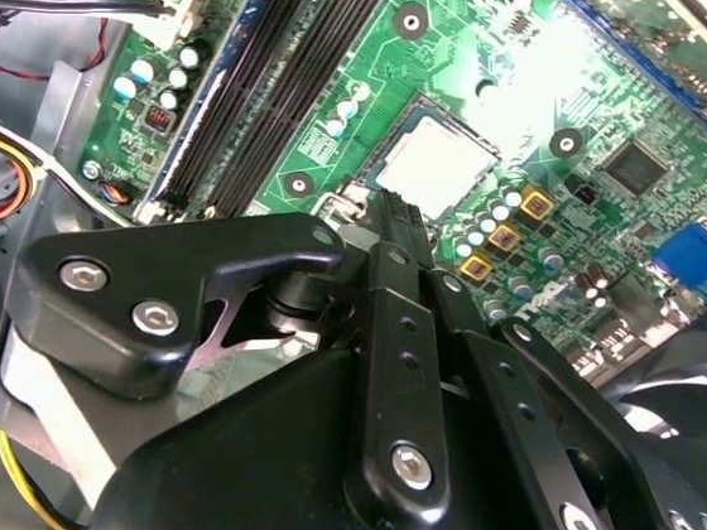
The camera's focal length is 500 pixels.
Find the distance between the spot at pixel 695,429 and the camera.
16 centimetres.
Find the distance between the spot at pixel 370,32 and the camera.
17 centimetres.
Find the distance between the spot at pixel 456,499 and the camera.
7 centimetres.
